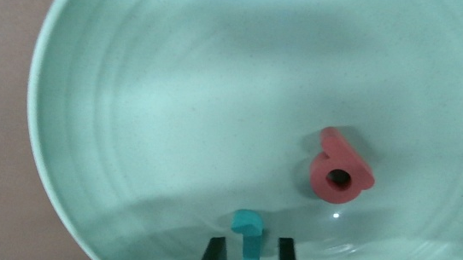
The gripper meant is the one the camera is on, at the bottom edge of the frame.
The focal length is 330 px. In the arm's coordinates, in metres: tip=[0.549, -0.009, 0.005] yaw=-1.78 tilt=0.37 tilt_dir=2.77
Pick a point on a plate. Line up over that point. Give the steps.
Plate: pixel (167, 78)
Spot straight below the gripper: (251, 256)
Error right in the picture ≈ -0.029 m
Error up in the picture ≈ 0.090 m
Picture right, in the arm's axes = (cos(yaw), sin(yaw)) = (cos(-1.78), sin(-1.78)) = (-0.208, -0.978)
Picture up, in the arm's axes = (-sin(yaw), cos(yaw)) = (0.978, -0.208)
Move = error right × picture right + error up × picture up = -0.029 × (-0.208, -0.978) + 0.090 × (0.978, -0.208) = (0.094, 0.010) m
Goal = tip + move = (0.549, -0.009) + (0.094, 0.010) = (0.643, 0.001) m
Length of the move = √(0.094² + 0.010²) = 0.095 m
Lined up already (within 0.02 m)? 0.095 ≥ 0.02, so no
